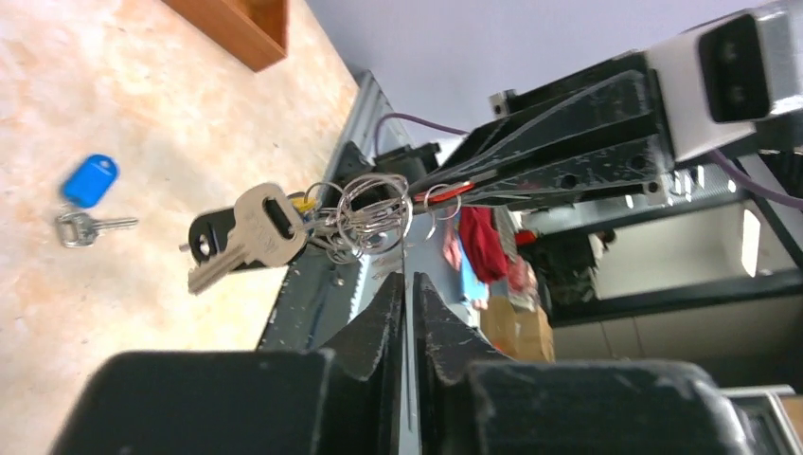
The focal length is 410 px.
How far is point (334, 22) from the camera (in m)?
0.712
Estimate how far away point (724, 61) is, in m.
0.172
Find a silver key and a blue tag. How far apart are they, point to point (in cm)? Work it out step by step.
Silver key: at (79, 227), depth ~ 27.9 cm
Blue tag: at (93, 177), depth ~ 29.2 cm
Difference across the image ~ 3.6 cm
Depth difference = 29.2 - 27.9 = 1.3 cm
Straight-line distance = sqrt(difference across the image**2 + depth difference**2) = sqrt(3.6**2 + 1.3**2) = 3.8 cm
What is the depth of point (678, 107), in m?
0.192
